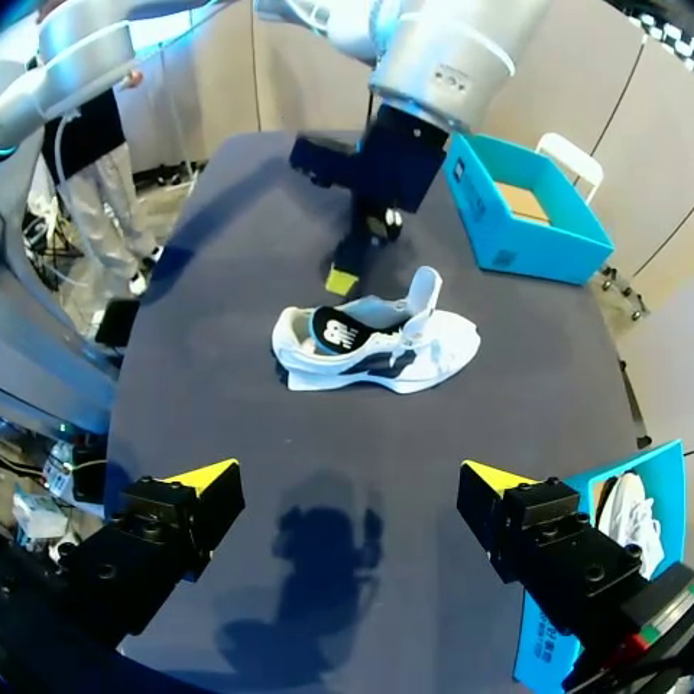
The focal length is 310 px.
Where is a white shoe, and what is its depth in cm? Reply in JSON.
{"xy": [404, 346], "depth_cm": 36.0}
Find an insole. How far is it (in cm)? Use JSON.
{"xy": [339, 333], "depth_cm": 36.2}
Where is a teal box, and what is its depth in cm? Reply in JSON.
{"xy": [567, 249], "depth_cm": 46.0}
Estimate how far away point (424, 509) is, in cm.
36.1
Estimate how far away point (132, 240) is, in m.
1.21
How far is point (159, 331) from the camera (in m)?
0.44
